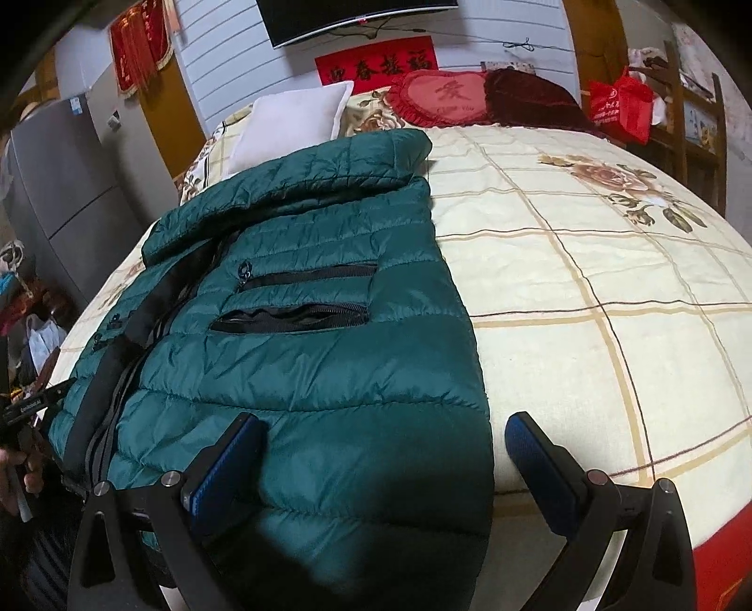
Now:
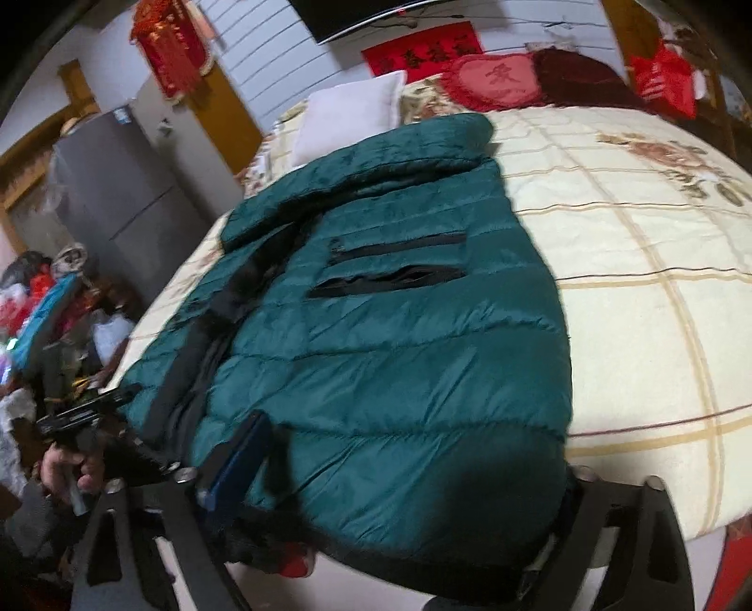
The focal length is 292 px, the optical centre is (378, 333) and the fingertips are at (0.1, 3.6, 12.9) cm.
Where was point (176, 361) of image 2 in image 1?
[90, 388]
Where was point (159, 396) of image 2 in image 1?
[76, 425]
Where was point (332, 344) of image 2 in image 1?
[228, 392]
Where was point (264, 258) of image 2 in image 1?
[179, 277]
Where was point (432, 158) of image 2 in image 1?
[357, 175]
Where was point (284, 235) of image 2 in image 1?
[201, 252]
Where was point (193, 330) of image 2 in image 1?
[107, 354]
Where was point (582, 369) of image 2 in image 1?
[500, 422]
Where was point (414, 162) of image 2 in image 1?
[338, 179]
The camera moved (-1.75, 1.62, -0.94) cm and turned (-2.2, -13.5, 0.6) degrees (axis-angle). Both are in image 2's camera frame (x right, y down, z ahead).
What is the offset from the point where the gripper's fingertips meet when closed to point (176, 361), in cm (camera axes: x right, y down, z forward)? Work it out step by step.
Same point in image 1: (90, 388)
Lens distortion: too large to triangulate
Depth by eye ≈ 19.4 cm
Right of the camera ≈ -16.4 cm
Down from the camera ≈ 2.2 cm
From the fingertips = (right, down, depth) − fingertips = (-16.4, 2.2, 19.4) − (0.1, 3.6, 12.9) = (-16.5, -1.4, 6.5) cm
Between the fingers? no
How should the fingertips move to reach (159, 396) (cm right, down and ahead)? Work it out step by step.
Same point in image 1: (76, 425)
Lens distortion: too large to triangulate
Depth by eye ≈ 17.4 cm
Right of the camera ≈ -16.8 cm
Down from the camera ≈ 4.8 cm
From the fingertips = (right, down, depth) − fingertips = (-16.8, 4.8, 17.4) − (0.1, 3.6, 12.9) = (-16.9, 1.2, 4.5) cm
Between the fingers? no
